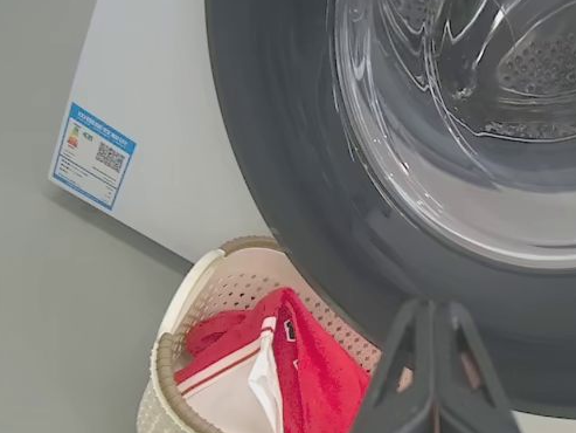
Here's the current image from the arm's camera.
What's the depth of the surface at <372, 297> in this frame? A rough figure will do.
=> About 16 inches
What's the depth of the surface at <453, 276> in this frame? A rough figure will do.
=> About 15 inches
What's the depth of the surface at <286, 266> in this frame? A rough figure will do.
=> About 21 inches
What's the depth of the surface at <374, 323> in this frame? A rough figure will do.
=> About 16 inches
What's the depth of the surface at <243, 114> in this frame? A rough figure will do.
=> About 18 inches
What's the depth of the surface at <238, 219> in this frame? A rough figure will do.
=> About 23 inches
